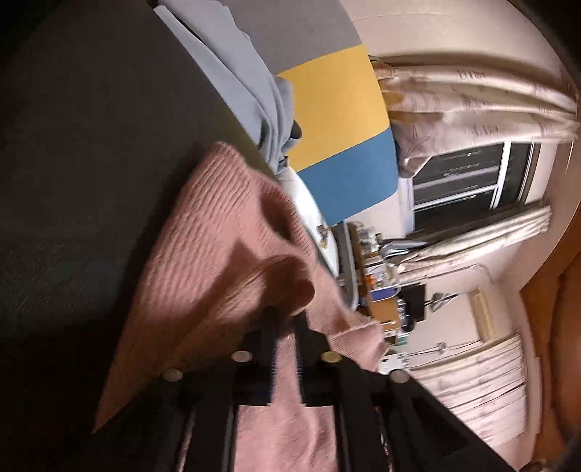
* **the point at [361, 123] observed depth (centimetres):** 71.0
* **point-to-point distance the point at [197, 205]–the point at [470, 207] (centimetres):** 226.8
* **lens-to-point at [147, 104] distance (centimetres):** 10.5
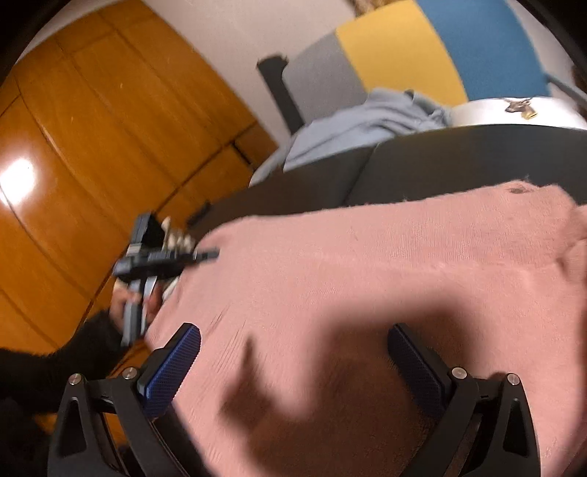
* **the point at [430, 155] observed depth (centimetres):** 27.8
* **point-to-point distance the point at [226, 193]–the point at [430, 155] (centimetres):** 119.2
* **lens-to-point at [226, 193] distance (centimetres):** 127.6
